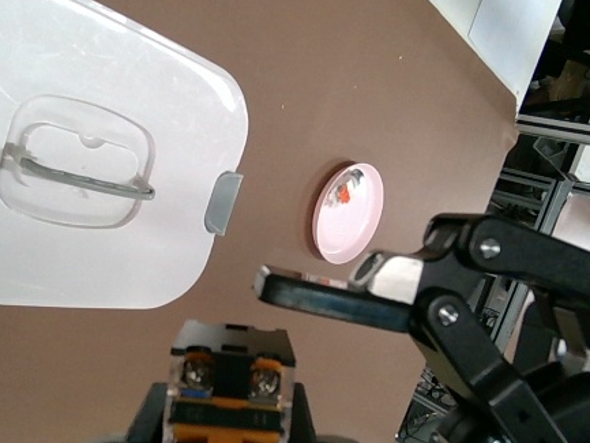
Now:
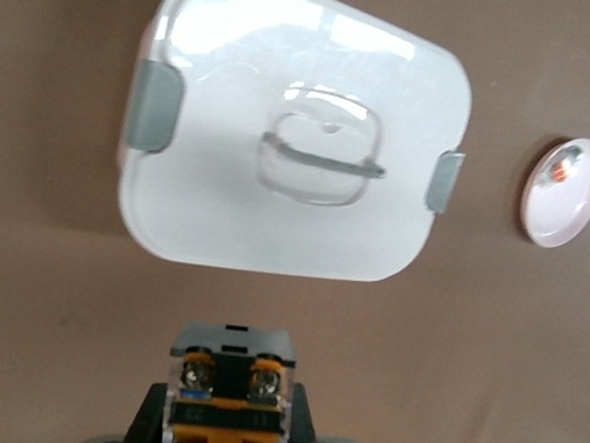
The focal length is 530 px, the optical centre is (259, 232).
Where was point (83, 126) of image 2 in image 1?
out of view
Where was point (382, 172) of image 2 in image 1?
[152, 192]
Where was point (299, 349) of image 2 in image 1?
[82, 382]
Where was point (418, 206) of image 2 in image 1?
[198, 228]
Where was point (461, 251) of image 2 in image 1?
[255, 269]
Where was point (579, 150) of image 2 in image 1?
[361, 174]
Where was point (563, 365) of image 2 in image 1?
[353, 372]
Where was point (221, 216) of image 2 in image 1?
out of view
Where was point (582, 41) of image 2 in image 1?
[362, 74]
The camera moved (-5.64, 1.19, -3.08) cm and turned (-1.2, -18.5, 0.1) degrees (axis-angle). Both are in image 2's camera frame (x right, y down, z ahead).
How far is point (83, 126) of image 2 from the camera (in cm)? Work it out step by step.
Match in image 1: out of view, so can't triangulate
Depth ≈ 51.8 cm
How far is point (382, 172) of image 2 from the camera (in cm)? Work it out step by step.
Match in image 1: (152, 192)
Lens distortion: small
With the camera's turn undone = (152, 192) rotated by (1.2, 18.5, -0.1) degrees = (325, 181)
Parallax in x = 325 − 382 = -57 px
Pixels from centre = 325 − 259 = 66 px
Depth = (focal length × move right − pixels from centre × move ahead) / parallax = (530 × (-5.64) − 66 × (-3.08)) / (-57) = (-2989.2 − (-203.28)) / (-57) = -2785.92 / (-57) = 48.9 cm
